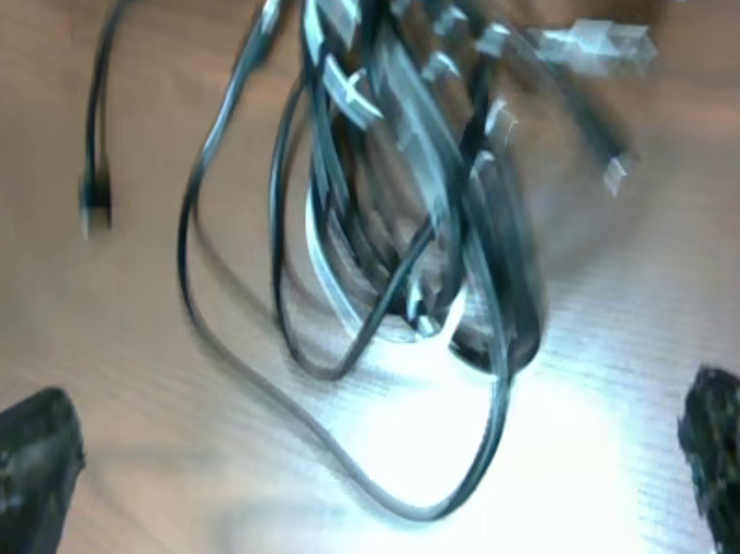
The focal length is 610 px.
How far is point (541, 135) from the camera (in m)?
0.223
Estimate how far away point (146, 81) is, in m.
0.301
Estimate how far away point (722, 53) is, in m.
0.195
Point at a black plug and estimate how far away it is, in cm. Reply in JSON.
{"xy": [97, 181], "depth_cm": 32.4}
